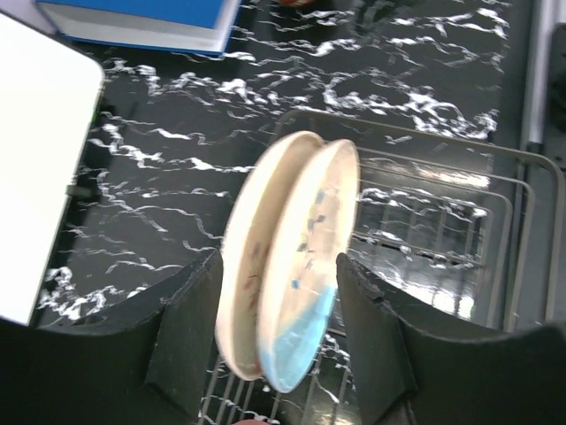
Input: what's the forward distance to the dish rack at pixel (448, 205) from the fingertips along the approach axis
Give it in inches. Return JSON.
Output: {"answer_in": 7.4}
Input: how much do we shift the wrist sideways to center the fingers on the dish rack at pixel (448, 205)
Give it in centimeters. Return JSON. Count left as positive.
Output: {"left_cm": -19.3}
